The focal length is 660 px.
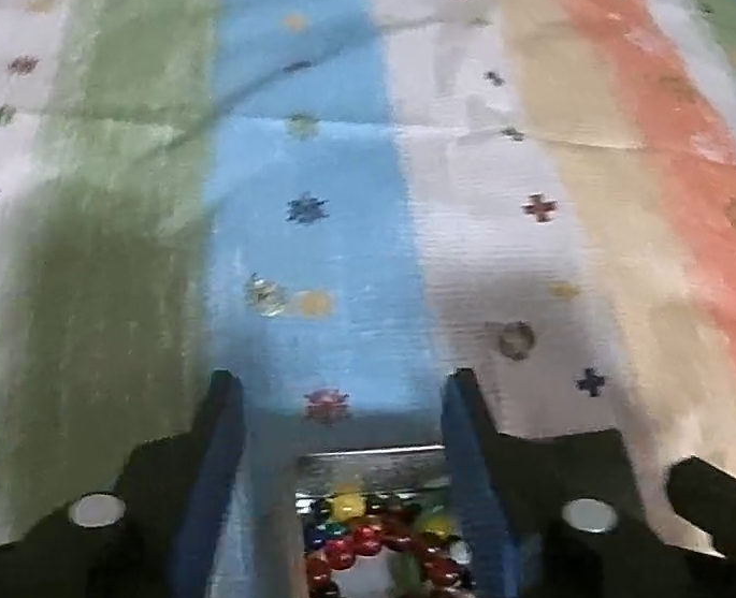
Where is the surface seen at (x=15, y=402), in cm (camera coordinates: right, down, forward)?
(-15.9, 5.0, 26.9)

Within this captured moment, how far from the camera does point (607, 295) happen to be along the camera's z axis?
37.6 centimetres

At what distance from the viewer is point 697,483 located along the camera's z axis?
0.509 feet

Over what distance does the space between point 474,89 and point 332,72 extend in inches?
3.94

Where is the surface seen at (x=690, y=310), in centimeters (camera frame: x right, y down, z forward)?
(20.5, 1.1, 38.7)

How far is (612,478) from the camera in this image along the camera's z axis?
251 millimetres

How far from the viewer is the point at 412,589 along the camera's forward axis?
26.7 centimetres

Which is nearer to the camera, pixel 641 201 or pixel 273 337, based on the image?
pixel 273 337

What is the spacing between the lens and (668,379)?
35.4cm

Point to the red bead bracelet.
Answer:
(385,578)

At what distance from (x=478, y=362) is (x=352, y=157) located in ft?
0.47

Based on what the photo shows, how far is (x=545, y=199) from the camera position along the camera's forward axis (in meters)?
0.40

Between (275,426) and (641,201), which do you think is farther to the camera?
(641,201)

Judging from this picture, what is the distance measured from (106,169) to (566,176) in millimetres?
287

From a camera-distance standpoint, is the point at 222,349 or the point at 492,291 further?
the point at 492,291

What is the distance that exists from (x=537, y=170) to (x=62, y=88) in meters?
0.31

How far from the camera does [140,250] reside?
327mm

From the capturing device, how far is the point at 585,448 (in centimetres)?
25.9
